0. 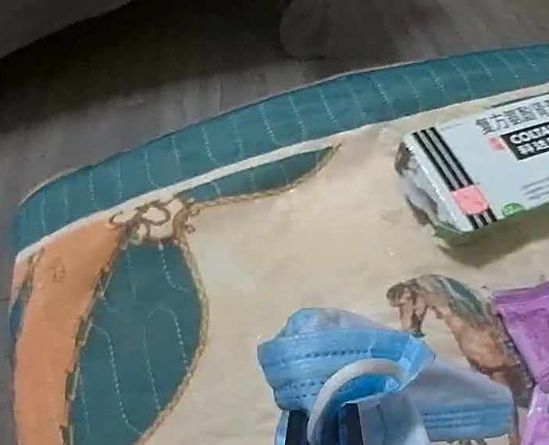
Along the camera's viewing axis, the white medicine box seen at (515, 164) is 24 cm out.
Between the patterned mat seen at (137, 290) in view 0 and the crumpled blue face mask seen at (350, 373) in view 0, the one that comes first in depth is the crumpled blue face mask.
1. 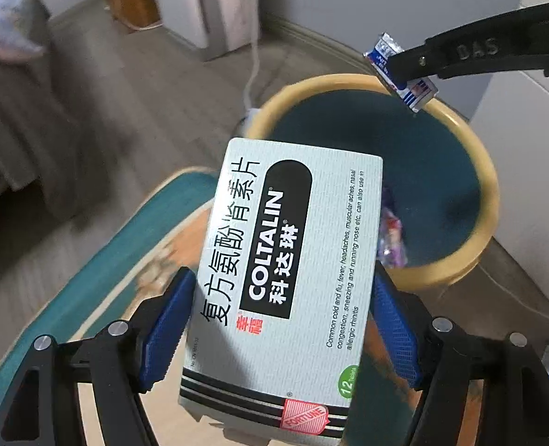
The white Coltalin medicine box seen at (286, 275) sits 10 cm from the camera.
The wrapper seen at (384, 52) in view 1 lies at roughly 15 cm from the camera.
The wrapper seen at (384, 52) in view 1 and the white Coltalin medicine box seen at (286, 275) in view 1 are 15 cm apart.
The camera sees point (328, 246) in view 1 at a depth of 10 cm.
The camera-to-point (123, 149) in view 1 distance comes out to 64 cm.
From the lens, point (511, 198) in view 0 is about 23 cm away.
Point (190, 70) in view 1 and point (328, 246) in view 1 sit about 89 cm from each other.
